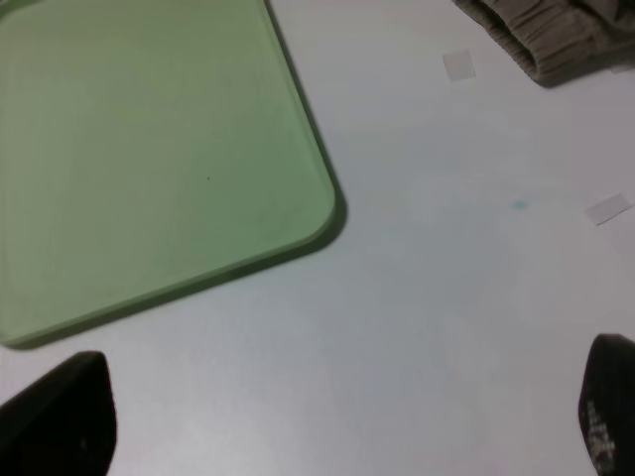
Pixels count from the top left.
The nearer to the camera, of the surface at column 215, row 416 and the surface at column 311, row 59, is the surface at column 215, row 416.
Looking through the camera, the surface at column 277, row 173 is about 17.6 inches away.
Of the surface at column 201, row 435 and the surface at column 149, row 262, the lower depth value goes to the surface at column 201, row 435.
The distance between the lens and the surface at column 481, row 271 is 15.2 inches.
